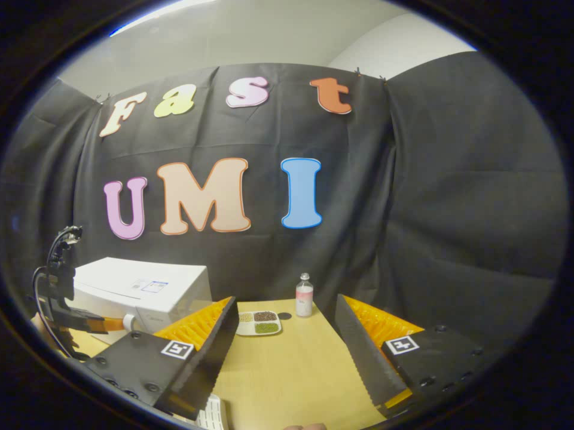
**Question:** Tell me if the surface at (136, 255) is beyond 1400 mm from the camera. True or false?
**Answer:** false

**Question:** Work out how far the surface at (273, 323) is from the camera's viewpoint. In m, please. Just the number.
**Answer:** 0.560

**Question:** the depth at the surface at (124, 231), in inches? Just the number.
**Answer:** 25.0

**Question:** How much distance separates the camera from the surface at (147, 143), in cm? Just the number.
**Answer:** 66.0

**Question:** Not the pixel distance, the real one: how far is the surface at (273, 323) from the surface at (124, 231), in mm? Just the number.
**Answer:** 776

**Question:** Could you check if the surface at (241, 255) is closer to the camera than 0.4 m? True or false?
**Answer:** false

